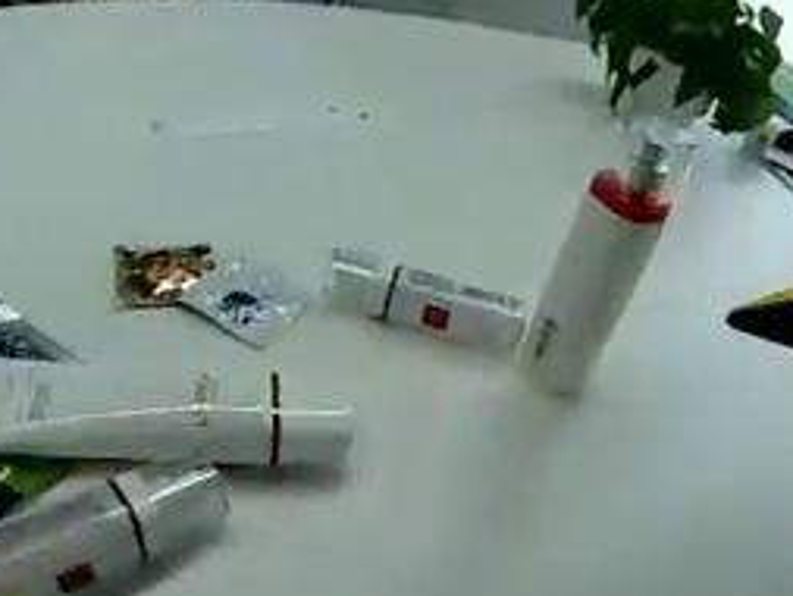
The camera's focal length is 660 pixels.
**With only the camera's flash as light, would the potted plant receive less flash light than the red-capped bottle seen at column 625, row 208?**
Yes

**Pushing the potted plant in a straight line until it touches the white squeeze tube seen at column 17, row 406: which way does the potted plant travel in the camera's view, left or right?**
Left

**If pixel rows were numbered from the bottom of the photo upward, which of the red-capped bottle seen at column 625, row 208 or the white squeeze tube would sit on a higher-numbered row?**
The red-capped bottle

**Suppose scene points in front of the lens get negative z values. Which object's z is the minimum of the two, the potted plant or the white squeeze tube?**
The potted plant

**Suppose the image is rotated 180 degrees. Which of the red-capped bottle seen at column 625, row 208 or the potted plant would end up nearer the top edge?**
The red-capped bottle

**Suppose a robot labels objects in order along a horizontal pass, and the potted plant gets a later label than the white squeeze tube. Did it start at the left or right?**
Left

